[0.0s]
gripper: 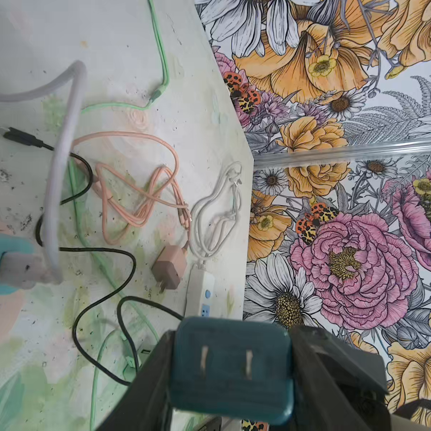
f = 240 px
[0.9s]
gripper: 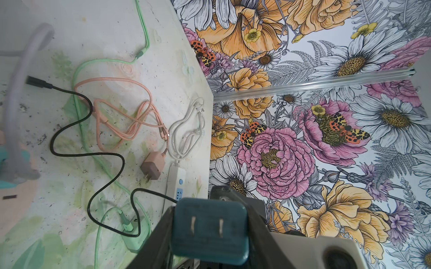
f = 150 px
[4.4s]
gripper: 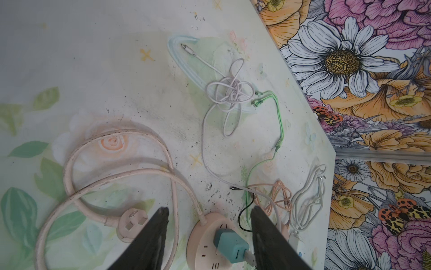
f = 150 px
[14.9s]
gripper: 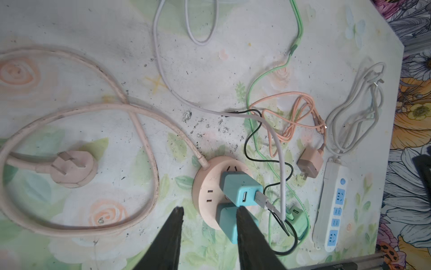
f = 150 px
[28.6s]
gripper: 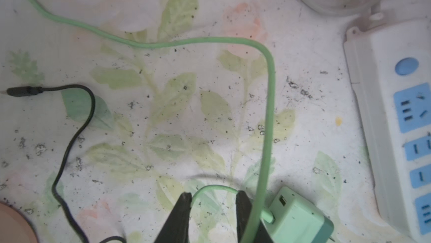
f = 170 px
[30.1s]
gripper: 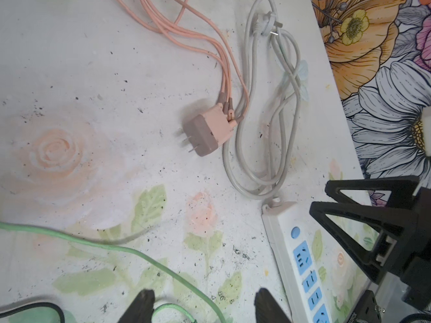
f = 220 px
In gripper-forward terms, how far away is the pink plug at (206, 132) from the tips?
17.7 cm
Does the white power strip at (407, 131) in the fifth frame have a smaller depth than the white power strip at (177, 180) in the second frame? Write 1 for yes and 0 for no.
1
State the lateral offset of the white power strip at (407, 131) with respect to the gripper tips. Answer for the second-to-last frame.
16.8 cm to the right
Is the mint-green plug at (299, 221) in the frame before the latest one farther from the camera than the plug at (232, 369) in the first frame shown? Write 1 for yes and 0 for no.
1
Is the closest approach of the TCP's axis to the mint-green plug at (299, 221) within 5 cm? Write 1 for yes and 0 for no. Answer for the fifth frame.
0
